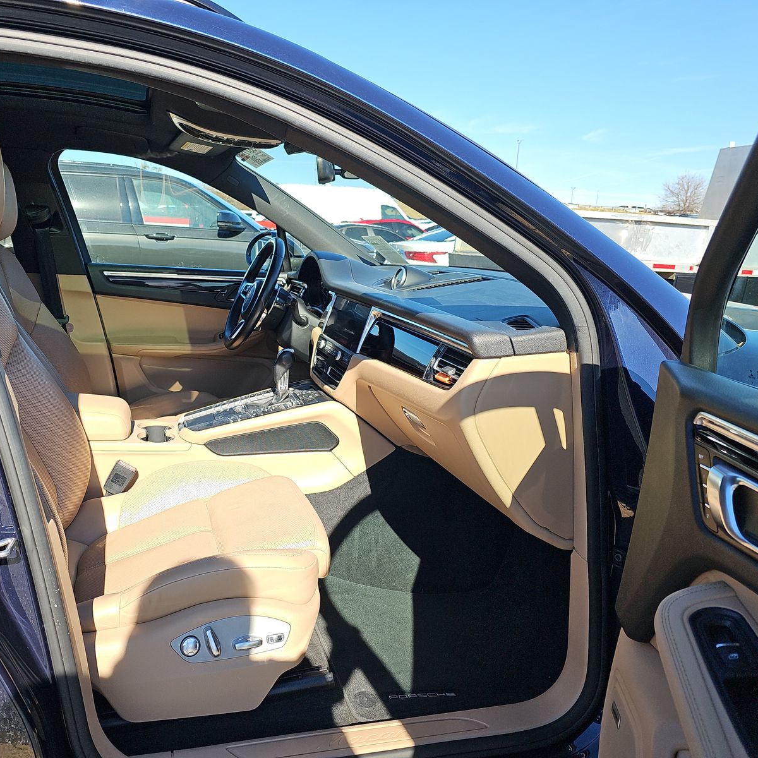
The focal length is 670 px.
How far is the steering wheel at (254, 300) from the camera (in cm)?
202.8
